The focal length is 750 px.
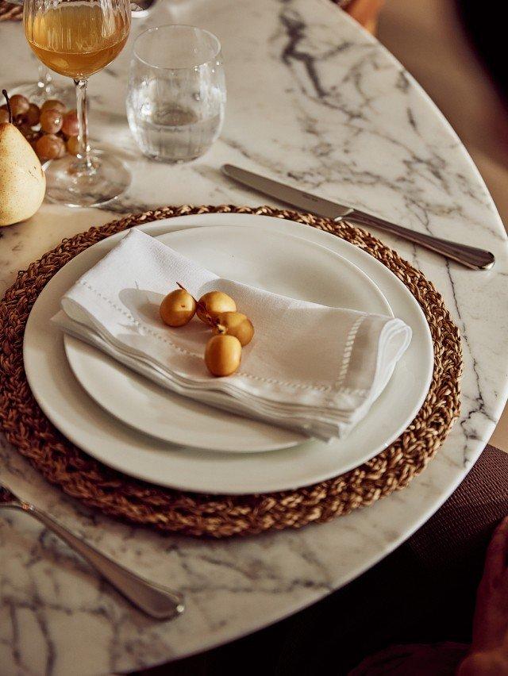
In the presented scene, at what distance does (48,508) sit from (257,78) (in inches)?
31.7

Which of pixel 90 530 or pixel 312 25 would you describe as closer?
pixel 90 530

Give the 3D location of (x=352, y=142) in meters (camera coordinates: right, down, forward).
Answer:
(0.14, -0.27, 1.05)

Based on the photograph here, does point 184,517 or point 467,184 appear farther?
point 467,184

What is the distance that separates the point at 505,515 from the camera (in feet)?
2.84

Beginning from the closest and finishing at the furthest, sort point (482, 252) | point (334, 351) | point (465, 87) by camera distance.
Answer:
point (334, 351) → point (482, 252) → point (465, 87)

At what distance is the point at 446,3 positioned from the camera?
2750 millimetres

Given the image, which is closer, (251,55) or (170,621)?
(170,621)

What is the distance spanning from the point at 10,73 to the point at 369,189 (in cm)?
59

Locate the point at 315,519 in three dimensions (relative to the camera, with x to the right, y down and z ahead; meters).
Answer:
(0.05, 0.14, 0.58)

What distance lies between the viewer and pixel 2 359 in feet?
2.24

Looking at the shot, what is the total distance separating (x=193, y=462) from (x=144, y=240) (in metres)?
0.26

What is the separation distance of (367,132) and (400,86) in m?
0.15

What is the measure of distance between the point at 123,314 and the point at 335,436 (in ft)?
0.75

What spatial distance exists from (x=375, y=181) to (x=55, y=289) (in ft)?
1.50

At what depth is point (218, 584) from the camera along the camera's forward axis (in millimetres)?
544

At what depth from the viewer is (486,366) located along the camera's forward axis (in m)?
0.74

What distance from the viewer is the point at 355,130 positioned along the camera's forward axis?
1.07 metres

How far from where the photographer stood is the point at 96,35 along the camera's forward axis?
2.72 ft

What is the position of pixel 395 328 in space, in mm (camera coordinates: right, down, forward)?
(125, -8, 658)

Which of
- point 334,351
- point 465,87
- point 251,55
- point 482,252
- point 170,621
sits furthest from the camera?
point 465,87

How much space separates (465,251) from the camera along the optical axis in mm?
861

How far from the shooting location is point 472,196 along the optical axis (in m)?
0.97
